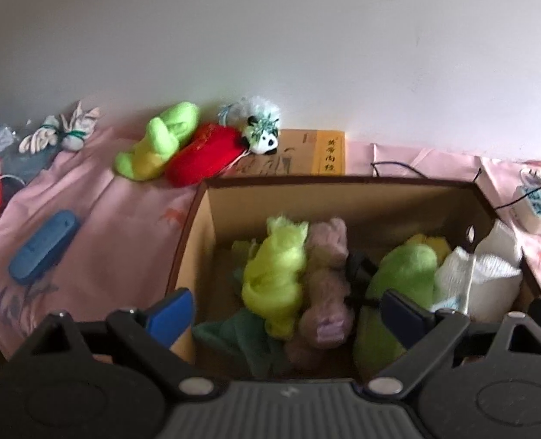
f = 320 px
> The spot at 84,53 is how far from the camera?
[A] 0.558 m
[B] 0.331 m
A
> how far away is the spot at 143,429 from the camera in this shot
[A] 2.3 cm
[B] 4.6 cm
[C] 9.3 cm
B
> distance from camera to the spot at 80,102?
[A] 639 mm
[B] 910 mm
A
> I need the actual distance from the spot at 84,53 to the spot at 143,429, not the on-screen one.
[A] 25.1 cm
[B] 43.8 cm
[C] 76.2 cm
C
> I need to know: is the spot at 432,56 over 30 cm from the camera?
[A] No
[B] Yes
B
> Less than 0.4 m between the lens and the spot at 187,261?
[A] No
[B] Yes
B
